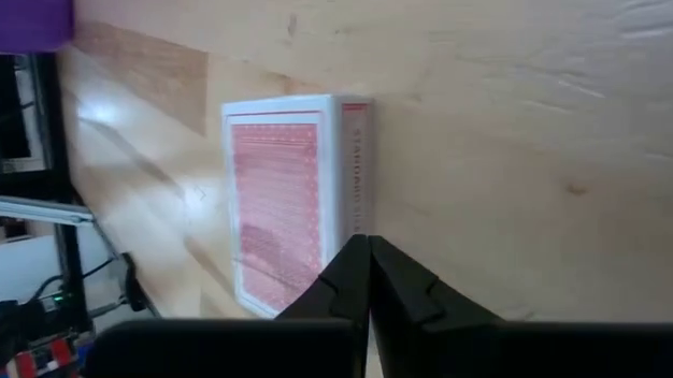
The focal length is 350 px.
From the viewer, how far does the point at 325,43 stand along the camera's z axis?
12.4cm

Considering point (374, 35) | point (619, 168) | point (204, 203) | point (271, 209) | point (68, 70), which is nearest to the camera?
point (619, 168)

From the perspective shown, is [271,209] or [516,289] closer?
[516,289]

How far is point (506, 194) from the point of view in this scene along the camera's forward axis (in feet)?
0.296

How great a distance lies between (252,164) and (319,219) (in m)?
0.041

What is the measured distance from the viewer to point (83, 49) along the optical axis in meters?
0.343

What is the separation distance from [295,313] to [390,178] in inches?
2.54

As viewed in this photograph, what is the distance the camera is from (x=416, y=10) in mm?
98

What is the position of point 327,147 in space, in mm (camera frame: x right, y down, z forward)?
(-3, -13, 111)

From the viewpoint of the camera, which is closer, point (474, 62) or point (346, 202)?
point (474, 62)

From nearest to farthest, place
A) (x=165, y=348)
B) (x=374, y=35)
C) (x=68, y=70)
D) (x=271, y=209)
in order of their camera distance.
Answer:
(x=165, y=348) < (x=374, y=35) < (x=271, y=209) < (x=68, y=70)

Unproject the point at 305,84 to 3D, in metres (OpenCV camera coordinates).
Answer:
(-0.012, -0.040, 0.134)

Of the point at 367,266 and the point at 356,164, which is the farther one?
the point at 356,164

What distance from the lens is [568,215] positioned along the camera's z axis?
0.081 metres

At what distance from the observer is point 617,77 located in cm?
7.1

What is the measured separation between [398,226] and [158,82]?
0.197 metres

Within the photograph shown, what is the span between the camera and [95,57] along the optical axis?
0.319 meters

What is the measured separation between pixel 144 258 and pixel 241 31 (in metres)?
0.254

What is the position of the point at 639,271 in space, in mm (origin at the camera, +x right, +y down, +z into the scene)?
(65, 18, 74)

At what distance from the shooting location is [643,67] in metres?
0.068

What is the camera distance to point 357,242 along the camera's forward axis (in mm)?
98

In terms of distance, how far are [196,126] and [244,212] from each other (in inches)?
3.19

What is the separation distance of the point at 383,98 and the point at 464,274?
0.195ft
